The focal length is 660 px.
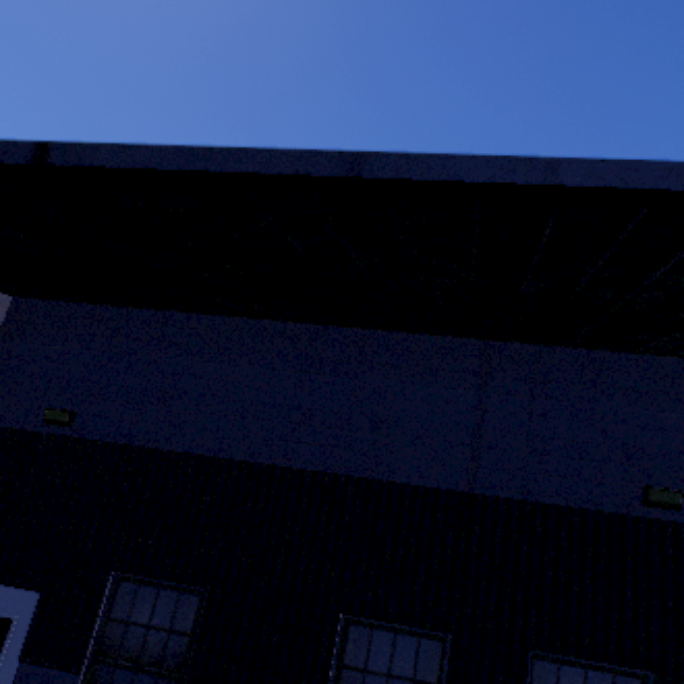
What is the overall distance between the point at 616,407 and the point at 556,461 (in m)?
1.22

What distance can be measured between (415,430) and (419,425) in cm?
9

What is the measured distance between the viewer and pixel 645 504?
896 cm

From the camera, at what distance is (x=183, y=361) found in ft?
36.3

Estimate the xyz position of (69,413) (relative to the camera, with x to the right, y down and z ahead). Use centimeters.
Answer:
(-448, 122, 1063)

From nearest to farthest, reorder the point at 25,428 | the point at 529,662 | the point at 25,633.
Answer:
the point at 529,662 → the point at 25,633 → the point at 25,428

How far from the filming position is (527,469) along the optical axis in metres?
9.47

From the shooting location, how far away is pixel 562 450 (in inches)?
376

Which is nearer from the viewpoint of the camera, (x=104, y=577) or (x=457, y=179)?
(x=457, y=179)

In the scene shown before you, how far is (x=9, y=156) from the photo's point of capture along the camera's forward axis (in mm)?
4846

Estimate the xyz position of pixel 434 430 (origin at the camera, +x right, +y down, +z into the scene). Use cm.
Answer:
(138, 138, 993)

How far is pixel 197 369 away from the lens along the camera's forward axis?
1095 cm

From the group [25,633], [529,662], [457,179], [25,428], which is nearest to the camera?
[457,179]

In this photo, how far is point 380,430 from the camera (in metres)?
10.0

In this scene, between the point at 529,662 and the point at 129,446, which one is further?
the point at 129,446

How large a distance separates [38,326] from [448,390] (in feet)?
24.0

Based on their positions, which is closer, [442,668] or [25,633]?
[442,668]

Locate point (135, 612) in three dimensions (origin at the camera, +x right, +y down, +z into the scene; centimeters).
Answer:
(-304, 401, 918)

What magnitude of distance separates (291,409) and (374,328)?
186 centimetres

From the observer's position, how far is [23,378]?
1127 centimetres

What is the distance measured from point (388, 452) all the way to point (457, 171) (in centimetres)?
620

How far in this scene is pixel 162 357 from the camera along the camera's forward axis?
11.1 m

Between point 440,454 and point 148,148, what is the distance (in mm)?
6498
